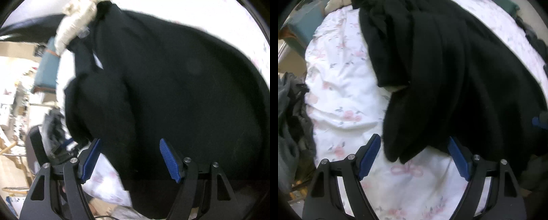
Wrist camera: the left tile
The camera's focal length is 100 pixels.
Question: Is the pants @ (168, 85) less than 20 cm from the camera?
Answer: Yep

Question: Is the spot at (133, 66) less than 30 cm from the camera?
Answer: Yep

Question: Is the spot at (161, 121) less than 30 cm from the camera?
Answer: Yep

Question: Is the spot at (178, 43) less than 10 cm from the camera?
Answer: Nope

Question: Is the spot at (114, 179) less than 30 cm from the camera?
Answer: Yep

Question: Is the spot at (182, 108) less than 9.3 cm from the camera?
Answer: Nope

